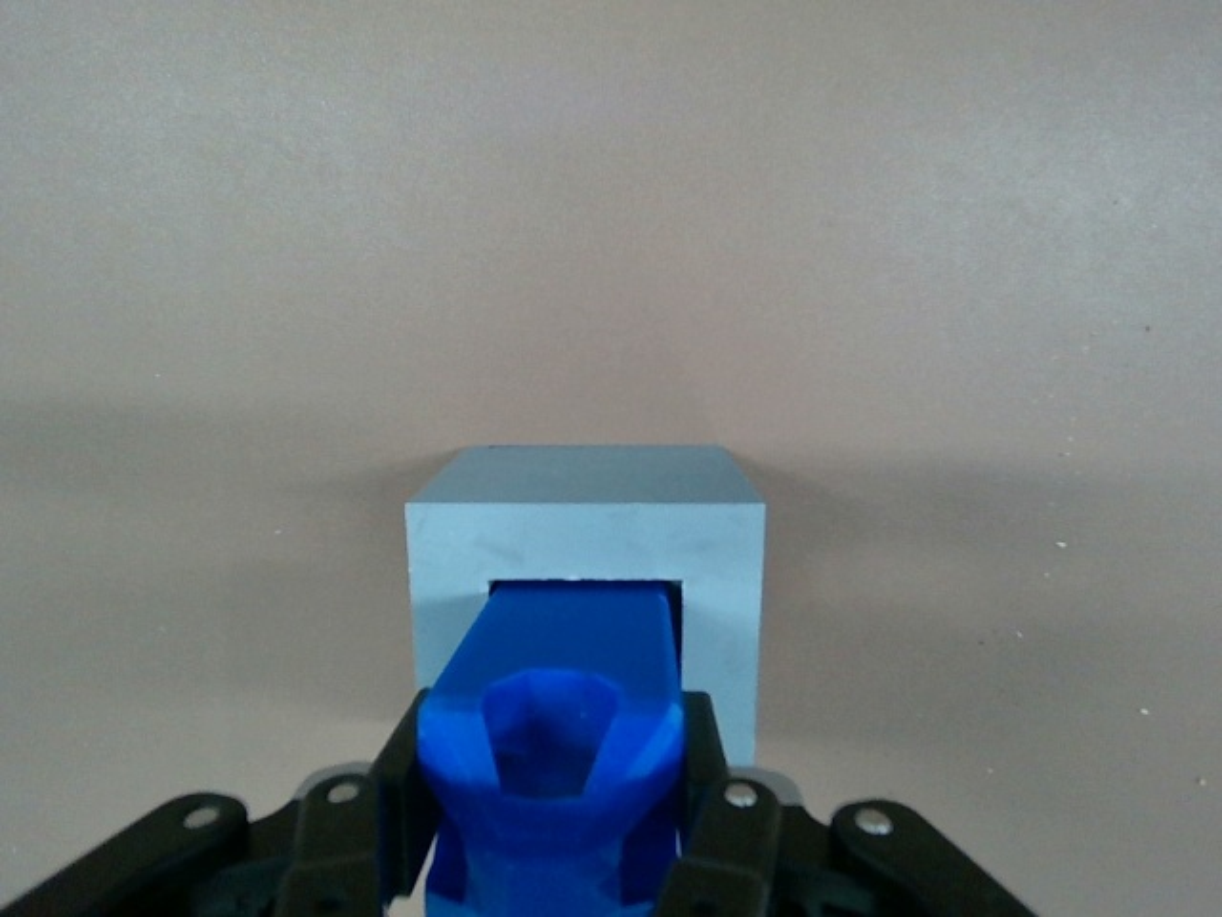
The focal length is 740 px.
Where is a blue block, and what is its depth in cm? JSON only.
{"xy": [548, 726], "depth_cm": 14.4}
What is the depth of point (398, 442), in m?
0.259
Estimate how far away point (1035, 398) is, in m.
0.260
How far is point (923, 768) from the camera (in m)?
0.289
